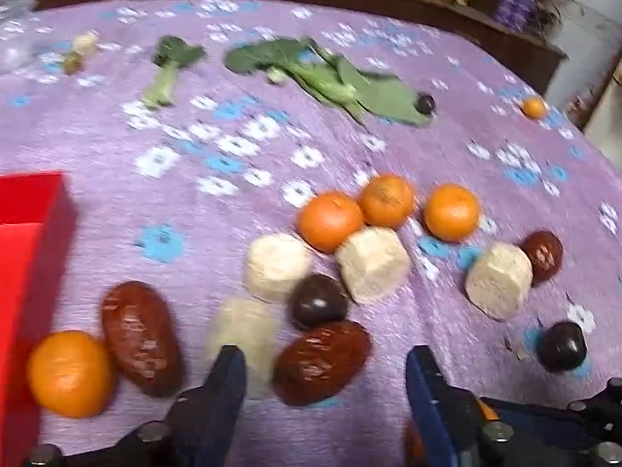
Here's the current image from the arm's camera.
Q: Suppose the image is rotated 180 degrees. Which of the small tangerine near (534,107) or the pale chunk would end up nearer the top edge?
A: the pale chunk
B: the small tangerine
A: A
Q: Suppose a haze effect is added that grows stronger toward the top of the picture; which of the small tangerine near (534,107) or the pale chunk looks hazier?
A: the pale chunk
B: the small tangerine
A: B
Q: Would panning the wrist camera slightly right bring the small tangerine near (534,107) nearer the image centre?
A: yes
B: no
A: A
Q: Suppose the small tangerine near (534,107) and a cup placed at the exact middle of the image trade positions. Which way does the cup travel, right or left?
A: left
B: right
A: B
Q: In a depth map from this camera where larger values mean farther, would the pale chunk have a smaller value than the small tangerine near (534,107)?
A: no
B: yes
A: B
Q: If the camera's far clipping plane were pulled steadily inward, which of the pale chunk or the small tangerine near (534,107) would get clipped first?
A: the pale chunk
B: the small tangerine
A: B
